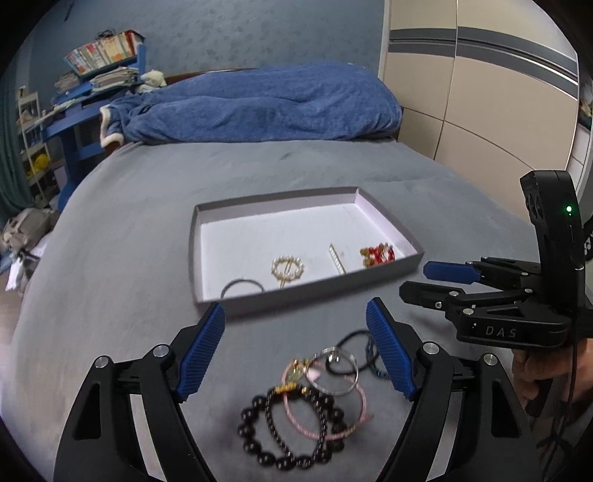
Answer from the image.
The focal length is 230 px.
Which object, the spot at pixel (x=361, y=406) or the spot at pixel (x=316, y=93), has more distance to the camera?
The spot at pixel (x=316, y=93).
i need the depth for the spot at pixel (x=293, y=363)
18.6 centimeters.
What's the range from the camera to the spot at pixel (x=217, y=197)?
42.5 centimeters.
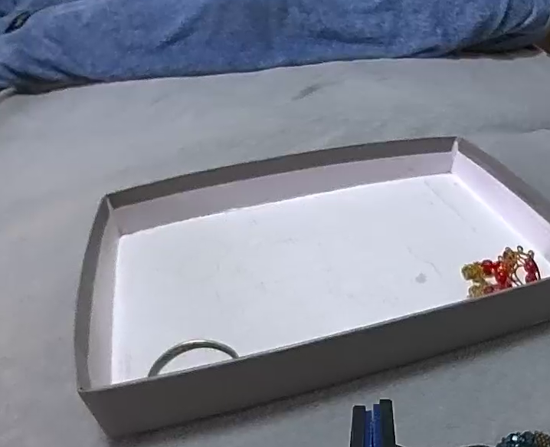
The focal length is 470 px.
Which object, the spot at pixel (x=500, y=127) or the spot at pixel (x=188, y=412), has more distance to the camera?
The spot at pixel (x=500, y=127).
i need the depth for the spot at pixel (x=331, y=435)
19.2 centimeters.
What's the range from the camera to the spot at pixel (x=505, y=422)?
18.3 centimeters.
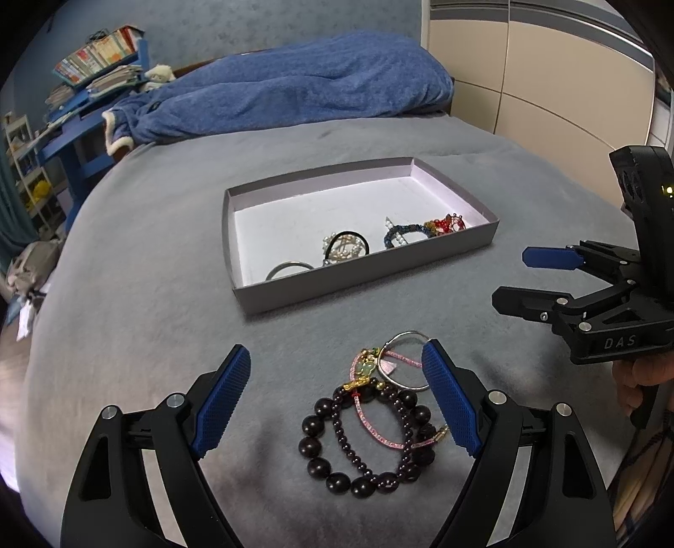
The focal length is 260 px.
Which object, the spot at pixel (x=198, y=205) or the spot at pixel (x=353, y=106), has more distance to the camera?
The spot at pixel (x=353, y=106).
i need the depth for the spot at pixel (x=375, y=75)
76.1 centimeters.
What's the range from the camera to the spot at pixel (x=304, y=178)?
33.9 centimeters.
